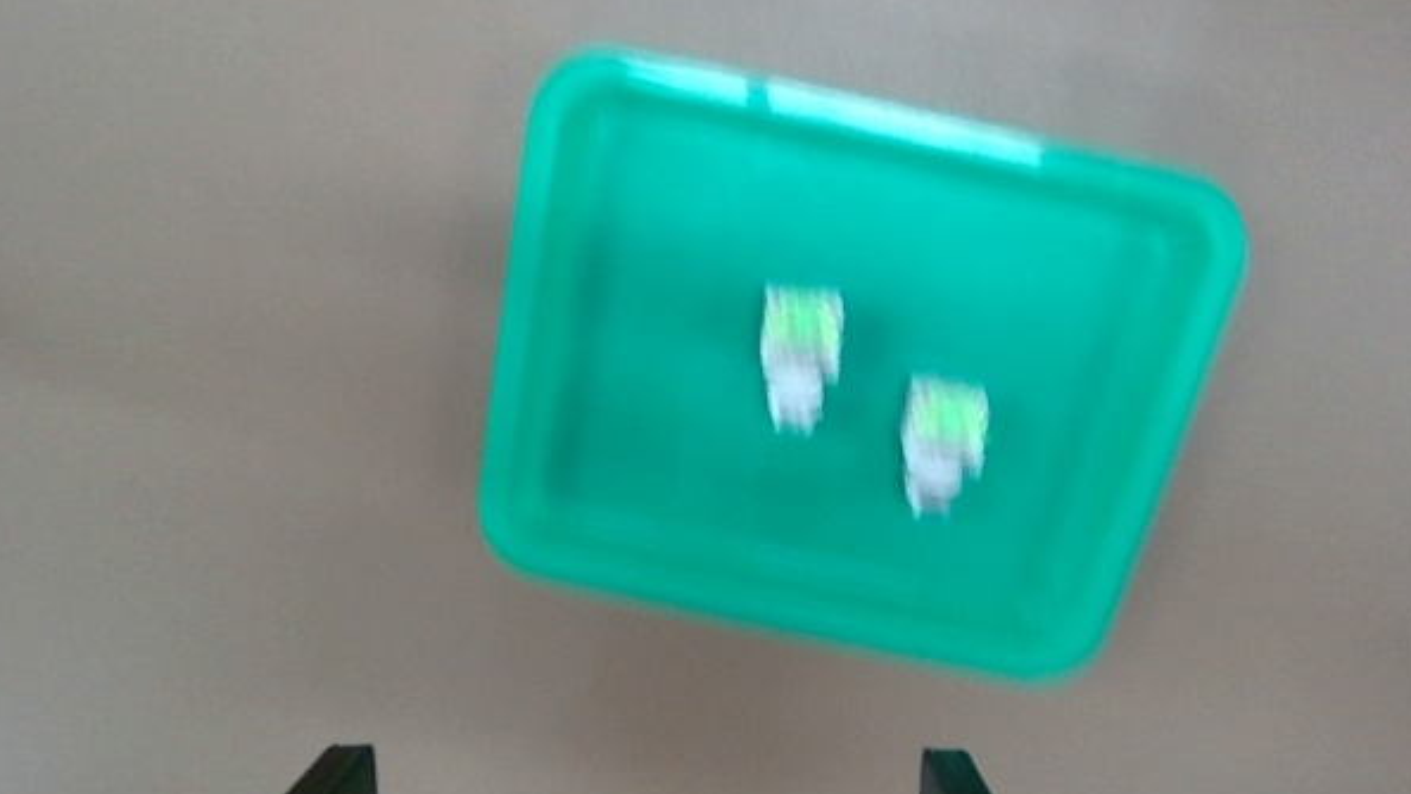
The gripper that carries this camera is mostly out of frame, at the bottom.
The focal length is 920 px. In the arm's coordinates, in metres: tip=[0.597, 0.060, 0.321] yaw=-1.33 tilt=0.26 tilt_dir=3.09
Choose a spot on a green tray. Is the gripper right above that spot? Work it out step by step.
Green tray: pixel (1065, 279)
Where the gripper would land: (737, 333)
Error right in the picture ≈ 0.161 m
Error up in the picture ≈ 0.026 m
Picture right, in the arm's axes = (cos(yaw), sin(yaw)) = (cos(-1.33), sin(-1.33)) = (0.238, -0.971)
Picture up, in the arm's axes = (-sin(yaw), cos(yaw)) = (0.971, 0.238)
Move = error right × picture right + error up × picture up = 0.161 × (0.238, -0.971) + 0.026 × (0.971, 0.238) = (0.064, -0.150) m
Goal = tip + move = (0.597, 0.060) + (0.064, -0.150) = (0.661, -0.090) m
Distance to move = √(0.064² + (-0.150)²) = 0.163 m
Lined up (within 0.02 m)? 0.163 ≥ 0.02, so no
